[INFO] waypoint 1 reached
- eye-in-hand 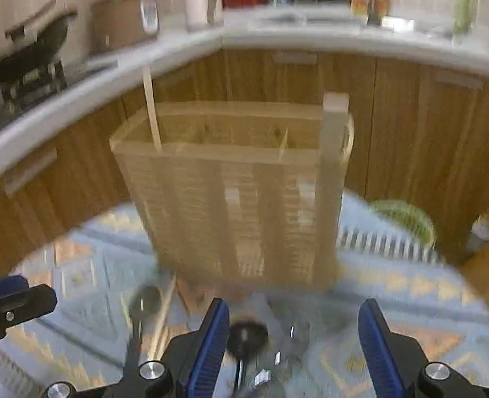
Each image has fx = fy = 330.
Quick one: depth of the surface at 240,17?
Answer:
about 131.1 cm
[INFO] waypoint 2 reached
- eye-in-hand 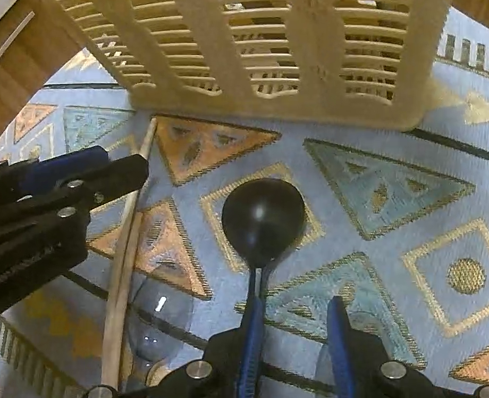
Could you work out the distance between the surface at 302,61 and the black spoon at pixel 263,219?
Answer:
about 7.2 cm
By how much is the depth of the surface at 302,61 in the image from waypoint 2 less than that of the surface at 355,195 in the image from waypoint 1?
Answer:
103.9 cm
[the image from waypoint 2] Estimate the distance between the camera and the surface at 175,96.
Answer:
about 18.3 cm
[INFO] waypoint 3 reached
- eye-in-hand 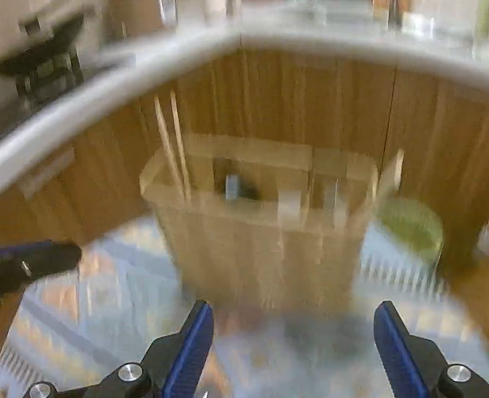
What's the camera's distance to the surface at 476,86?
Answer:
about 70.6 cm
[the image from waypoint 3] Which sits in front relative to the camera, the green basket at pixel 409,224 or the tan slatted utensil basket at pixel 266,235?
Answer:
the tan slatted utensil basket
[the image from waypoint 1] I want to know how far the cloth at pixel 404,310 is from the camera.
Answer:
about 26.5 cm
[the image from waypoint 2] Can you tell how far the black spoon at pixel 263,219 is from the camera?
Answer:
about 14.9 cm
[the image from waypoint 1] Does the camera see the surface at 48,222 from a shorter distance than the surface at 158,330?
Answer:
no
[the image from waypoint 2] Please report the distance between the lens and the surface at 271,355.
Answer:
about 13.4 cm
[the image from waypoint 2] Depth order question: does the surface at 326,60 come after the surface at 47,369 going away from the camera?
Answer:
no
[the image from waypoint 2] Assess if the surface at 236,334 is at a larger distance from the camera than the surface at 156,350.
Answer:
no
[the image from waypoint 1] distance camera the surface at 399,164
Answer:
about 100.8 cm
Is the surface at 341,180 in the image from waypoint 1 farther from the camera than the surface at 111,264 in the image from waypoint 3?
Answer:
no
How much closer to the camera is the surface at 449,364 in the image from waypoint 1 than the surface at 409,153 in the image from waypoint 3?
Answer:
75.6 cm
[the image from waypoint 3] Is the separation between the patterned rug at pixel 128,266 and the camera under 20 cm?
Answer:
no
